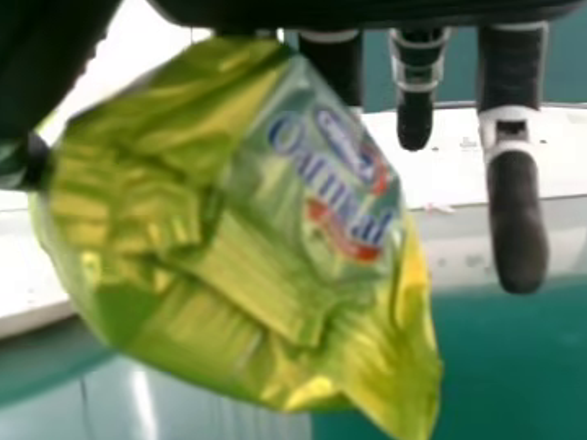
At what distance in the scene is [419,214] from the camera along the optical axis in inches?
20.86

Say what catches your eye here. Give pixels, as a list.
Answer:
- packet (238, 237)

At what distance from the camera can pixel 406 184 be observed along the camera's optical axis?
559 mm

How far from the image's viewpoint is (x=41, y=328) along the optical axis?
0.750 feet

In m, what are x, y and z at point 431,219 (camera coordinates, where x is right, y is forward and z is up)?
(0.112, 0.493, 0.000)

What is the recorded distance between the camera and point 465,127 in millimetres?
592

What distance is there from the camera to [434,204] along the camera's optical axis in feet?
1.814

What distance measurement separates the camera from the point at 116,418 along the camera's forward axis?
0.516ft

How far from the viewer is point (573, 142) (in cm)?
58.3

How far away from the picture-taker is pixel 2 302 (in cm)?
28.0
